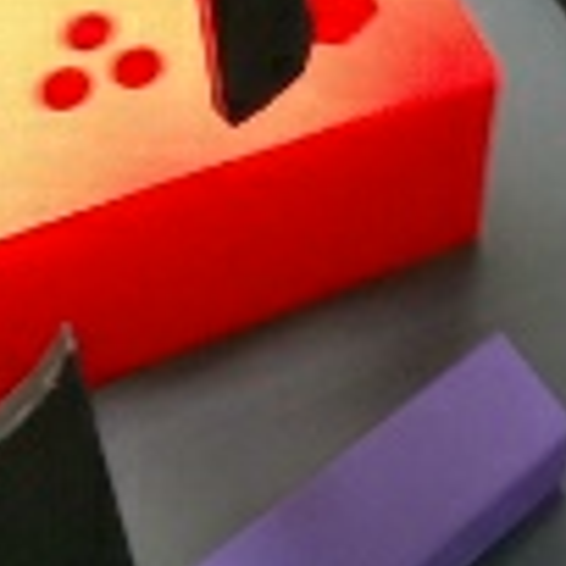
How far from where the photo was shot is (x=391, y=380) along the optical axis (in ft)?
0.842

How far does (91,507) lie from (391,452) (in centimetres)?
7.4

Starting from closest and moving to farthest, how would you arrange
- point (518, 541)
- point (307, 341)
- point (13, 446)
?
1. point (13, 446)
2. point (518, 541)
3. point (307, 341)

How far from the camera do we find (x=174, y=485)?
0.241m

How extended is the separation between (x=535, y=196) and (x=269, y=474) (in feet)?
0.404

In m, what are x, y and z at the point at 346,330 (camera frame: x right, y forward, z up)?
(0.020, 0.268, -0.011)

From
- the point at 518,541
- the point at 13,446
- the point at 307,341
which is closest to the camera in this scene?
the point at 13,446

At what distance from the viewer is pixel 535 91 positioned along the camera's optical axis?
1.066 ft

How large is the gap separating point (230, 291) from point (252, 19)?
0.094 m

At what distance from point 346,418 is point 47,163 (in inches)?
3.76

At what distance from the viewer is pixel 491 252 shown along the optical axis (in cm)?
28.3

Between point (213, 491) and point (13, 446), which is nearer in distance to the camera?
point (13, 446)

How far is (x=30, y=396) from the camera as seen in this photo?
173 millimetres

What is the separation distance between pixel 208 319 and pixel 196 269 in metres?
0.016

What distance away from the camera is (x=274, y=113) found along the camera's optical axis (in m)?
0.243

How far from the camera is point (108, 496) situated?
0.194 metres

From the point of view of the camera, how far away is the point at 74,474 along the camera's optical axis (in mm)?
186

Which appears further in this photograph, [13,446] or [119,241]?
[119,241]

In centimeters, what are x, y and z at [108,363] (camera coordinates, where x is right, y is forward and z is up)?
(-5.0, 25.7, -1.8)

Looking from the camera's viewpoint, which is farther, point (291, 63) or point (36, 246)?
point (36, 246)

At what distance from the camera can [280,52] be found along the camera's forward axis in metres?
0.181

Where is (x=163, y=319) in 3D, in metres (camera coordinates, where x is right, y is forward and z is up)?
(-0.034, 0.255, -0.008)

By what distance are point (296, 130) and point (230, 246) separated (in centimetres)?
3.1
